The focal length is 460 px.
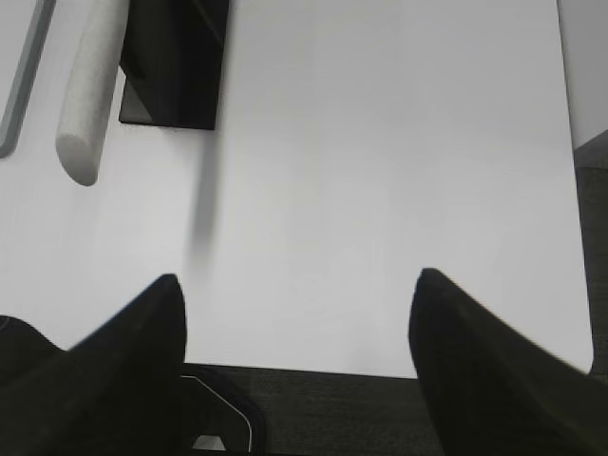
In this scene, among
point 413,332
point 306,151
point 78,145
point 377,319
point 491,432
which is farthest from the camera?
point 306,151

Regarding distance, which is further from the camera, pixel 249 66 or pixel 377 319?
pixel 249 66

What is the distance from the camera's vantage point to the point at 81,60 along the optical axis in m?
0.24

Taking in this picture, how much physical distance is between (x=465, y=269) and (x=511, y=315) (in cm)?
4.8

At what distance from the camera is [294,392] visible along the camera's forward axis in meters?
0.90

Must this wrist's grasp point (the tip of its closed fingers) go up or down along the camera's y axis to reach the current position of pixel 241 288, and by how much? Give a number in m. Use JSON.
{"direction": "down", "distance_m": 0.035}

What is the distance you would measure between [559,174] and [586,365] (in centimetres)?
15.2

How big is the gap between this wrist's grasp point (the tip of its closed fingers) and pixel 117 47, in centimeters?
20.4

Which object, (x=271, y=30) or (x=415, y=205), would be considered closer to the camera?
(x=415, y=205)

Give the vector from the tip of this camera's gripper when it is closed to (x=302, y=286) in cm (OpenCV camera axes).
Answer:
(-0.1, 3.4, 24.0)

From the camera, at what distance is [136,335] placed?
0.09 m

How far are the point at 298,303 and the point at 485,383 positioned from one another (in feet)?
0.94

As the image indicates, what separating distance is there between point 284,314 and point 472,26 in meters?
0.31

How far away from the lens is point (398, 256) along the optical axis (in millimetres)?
370

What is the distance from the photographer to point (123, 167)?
14.92 inches

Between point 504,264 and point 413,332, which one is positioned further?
point 504,264

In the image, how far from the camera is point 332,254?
1.207 ft

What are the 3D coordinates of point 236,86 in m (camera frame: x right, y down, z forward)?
(-0.059, -0.105, 0.401)

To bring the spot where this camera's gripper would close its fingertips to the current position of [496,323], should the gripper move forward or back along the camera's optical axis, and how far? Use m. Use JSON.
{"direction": "back", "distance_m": 0.031}

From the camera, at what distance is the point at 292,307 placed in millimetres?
357

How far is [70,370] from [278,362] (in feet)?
0.94

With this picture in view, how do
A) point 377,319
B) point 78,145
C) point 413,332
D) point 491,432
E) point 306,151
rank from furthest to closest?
point 306,151, point 377,319, point 78,145, point 413,332, point 491,432

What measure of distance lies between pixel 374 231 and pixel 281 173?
8.9 centimetres

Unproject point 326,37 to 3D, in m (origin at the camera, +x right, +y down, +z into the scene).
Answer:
(0.019, -0.153, 0.416)

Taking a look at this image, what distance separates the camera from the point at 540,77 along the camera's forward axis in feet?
1.36

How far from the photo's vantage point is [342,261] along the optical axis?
367 millimetres

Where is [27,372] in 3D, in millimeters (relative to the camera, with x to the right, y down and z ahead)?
(-199, 117, 337)
